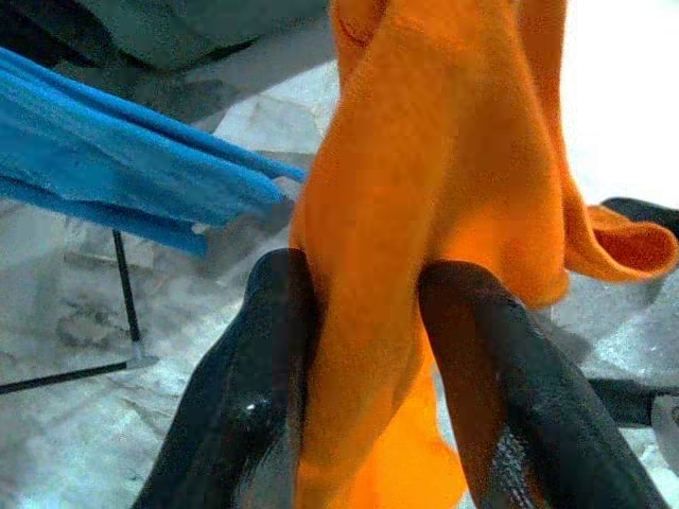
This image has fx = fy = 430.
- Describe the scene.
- A gripper with two dark, shiny fingers is around a bunched piece of orange fabric. A blue cloth stretches in from the left, above a pale, mottled grey surface. Thin dark rods are visible at the lower left, and the upper right is very bright.
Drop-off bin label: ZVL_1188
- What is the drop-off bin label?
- ZVL_1188
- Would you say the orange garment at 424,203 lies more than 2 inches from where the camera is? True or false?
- true
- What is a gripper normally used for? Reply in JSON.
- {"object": "gripper", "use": "grasping and holding objects"}
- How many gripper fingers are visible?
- There are two gripper fingers visible.
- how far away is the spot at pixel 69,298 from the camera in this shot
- I'd say 39.2 inches.
